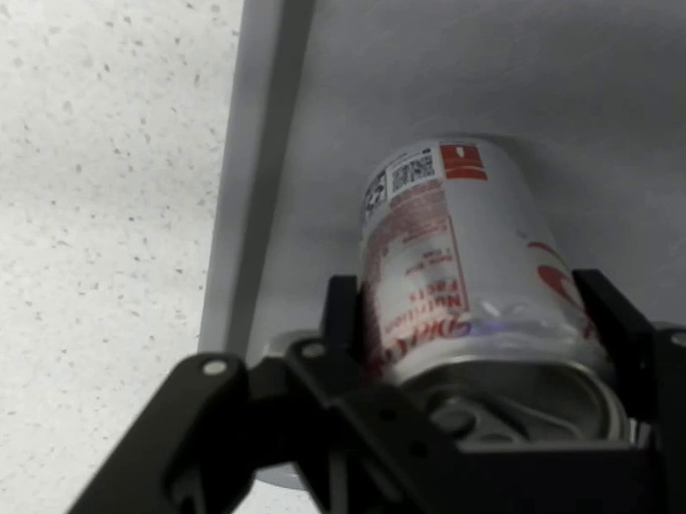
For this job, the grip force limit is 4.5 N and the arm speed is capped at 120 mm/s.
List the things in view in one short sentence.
A drink can, a grey tray, a pale speckled surface and a black gripper are in view.

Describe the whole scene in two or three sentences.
A black gripper reaches in from the bottom of the view, with its fingers on either side of a white and silver drink can with red printing. The can lies on its side in a grey tray, with its top end facing the gripper. A pale speckled surface shows to the left of the tray.

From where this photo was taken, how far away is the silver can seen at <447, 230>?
15.3 cm

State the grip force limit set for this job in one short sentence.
The grip force limit is 4.5 N.

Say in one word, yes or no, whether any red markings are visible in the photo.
Yes

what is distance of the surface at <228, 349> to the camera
26.5 cm

